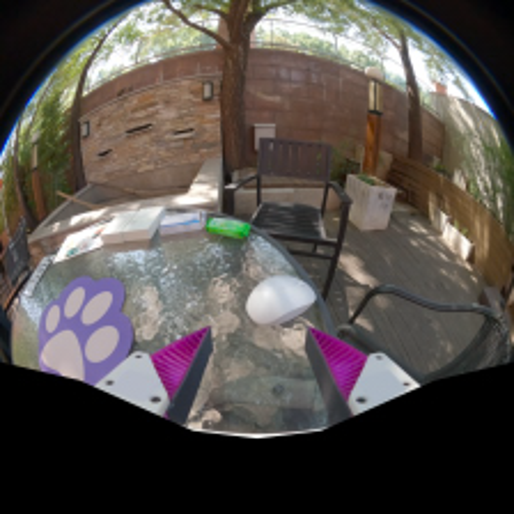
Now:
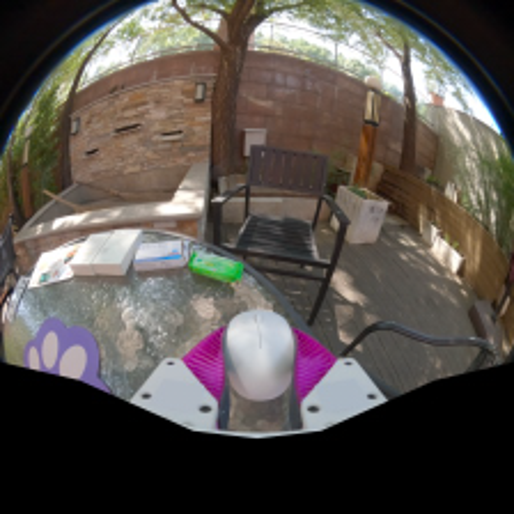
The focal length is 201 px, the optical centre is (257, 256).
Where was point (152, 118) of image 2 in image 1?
[163, 118]
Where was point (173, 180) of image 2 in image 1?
[187, 176]
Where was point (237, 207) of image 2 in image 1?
[250, 199]
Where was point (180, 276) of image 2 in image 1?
[198, 240]
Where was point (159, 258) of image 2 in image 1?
[181, 223]
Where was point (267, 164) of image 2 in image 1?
[275, 154]
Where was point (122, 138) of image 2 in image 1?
[134, 139]
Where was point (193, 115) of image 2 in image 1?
[203, 113]
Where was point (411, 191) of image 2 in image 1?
[420, 179]
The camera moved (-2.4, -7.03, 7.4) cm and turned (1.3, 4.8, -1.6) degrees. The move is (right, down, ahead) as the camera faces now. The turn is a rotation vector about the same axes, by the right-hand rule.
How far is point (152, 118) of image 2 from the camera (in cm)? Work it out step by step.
Match in image 1: (163, 118)
Lens distortion: too large to triangulate
Depth by eye: about 202.2 cm
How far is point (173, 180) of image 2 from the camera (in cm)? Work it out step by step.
Match in image 1: (187, 176)
Lens distortion: too large to triangulate
Depth by eye: about 265.8 cm
